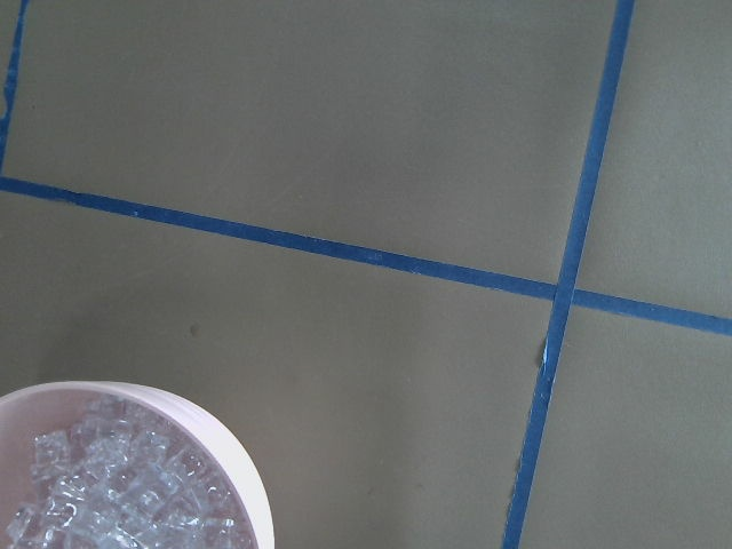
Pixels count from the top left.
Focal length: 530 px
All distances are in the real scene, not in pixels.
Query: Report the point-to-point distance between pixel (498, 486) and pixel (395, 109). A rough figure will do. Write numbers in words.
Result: ten inches
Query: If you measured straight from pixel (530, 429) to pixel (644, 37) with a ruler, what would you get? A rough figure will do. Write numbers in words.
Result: ten inches
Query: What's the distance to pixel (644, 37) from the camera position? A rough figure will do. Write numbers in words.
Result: thirteen inches
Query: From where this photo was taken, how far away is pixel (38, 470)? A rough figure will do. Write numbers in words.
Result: thirteen inches
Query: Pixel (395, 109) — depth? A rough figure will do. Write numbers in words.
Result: fourteen inches
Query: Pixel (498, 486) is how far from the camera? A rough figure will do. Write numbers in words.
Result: thirteen inches
